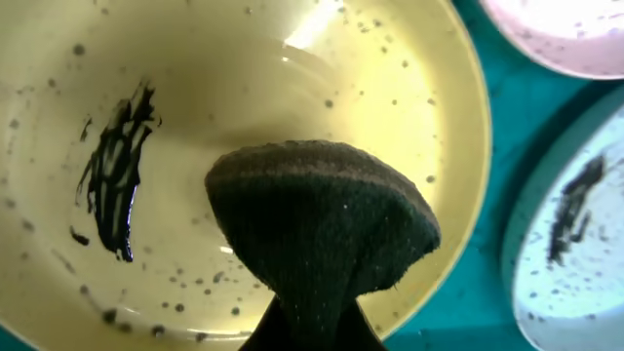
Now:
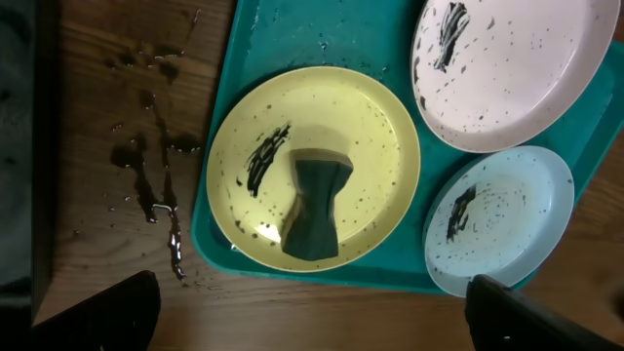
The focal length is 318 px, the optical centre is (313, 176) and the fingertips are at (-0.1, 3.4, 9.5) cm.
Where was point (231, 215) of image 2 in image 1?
[89, 305]
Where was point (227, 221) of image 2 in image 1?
[83, 318]
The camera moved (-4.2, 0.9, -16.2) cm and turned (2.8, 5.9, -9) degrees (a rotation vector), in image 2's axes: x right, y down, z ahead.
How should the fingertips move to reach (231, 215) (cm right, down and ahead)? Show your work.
Same point in image 1: (89, 305)
Lens distortion: small
Without the rotation = (89, 305) rotated by (-2.8, -5.9, 9) degrees = (9, 292)
Shift in x = 9 - 231 = -222 px
Pixels from centre = 9 - 313 = -304 px
Depth = (focal length * move right - pixels from centre * move ahead) / shift = (318 * (-4.2) - (-304) * (-16.2)) / (-222) = (-1335.6 - 4924.8) / (-222) = -6260.4 / (-222) = 28.2 cm
Right of the camera = (x - centre x) * depth / focal length = (231 - 313) * 28.2 / 318 = -7.3 cm
Down from the camera = (y - centre y) * depth / focal length = (215 - 176) * 28.2 / 318 = 3.5 cm
Offset = (right, down, depth) - fingertips = (-7.3, 3.5, 28.2) - (-0.1, 3.4, 9.5) = (-7.2, 0.1, 18.7) cm
If I closed now, would that point be between the fingertips? no
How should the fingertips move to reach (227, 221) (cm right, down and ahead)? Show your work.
Same point in image 1: (83, 318)
Lens distortion: small
Without the rotation = (83, 318) rotated by (-2.8, -5.9, 9) degrees = (-1, 306)
Shift in x = -1 - 227 = -228 px
Pixels from centre = -1 - 313 = -314 px
Depth = (focal length * move right - pixels from centre * move ahead) / shift = (318 * (-4.2) - (-314) * (-16.2)) / (-228) = (-1335.6 - 5086.8) / (-228) = -6422.4 / (-228) = 28.2 cm
Right of the camera = (x - centre x) * depth / focal length = (227 - 313) * 28.2 / 318 = -7.6 cm
Down from the camera = (y - centre y) * depth / focal length = (221 - 176) * 28.2 / 318 = 4.0 cm
Offset = (right, down, depth) - fingertips = (-7.6, 4.0, 28.2) - (-0.1, 3.4, 9.5) = (-7.5, 0.6, 18.7) cm
If I closed now, would that point be between the fingertips? no
